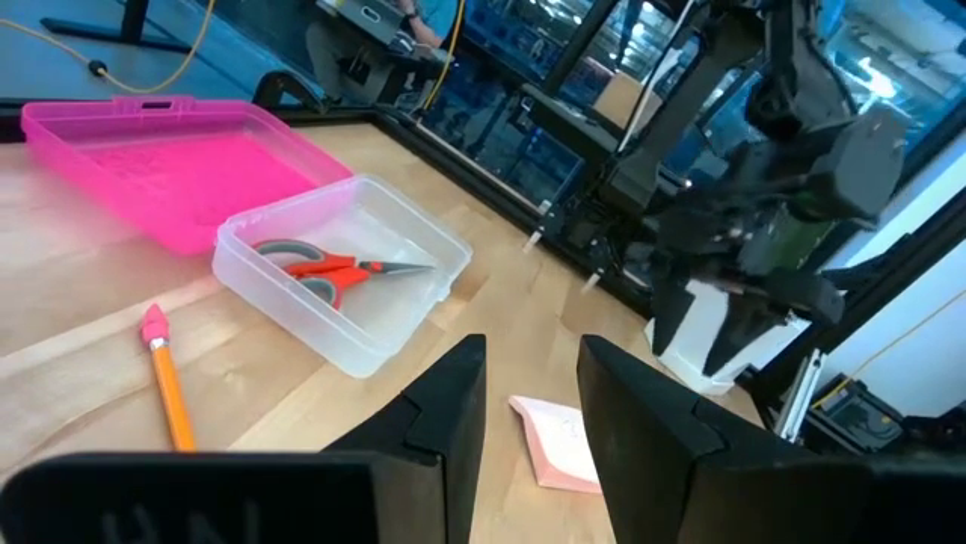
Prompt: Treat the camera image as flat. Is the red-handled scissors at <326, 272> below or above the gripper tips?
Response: above

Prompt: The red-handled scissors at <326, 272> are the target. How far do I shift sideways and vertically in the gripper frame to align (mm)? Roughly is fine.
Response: left by 133 / down by 68

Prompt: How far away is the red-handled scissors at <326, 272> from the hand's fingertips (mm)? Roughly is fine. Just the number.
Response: 293

